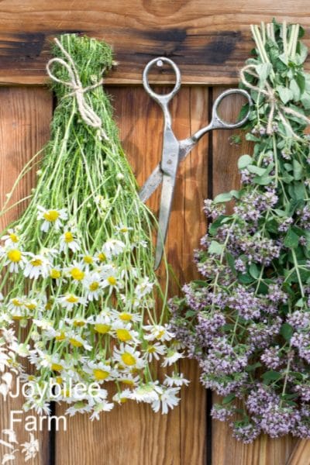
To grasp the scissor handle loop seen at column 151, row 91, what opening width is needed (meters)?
0.036 meters.
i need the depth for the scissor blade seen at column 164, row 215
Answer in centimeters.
105.4 centimeters.
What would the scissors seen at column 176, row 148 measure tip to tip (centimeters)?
18.9 centimeters.
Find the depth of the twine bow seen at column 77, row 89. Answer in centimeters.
103.7 centimeters.
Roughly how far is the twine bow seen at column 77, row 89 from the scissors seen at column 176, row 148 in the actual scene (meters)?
0.107 meters.
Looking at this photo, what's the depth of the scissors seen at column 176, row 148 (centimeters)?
105.7 centimeters.
